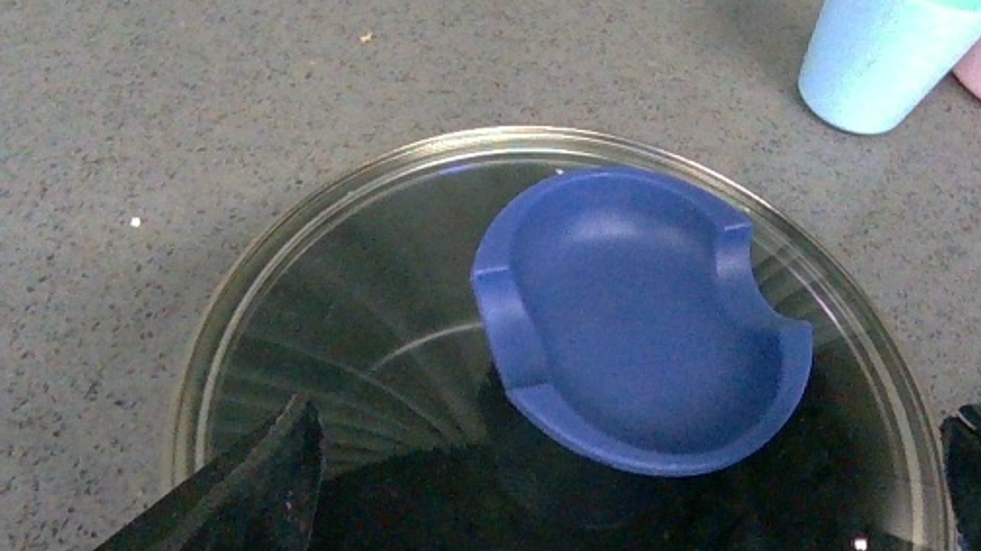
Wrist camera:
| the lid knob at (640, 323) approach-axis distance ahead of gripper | 3.7 centimeters |
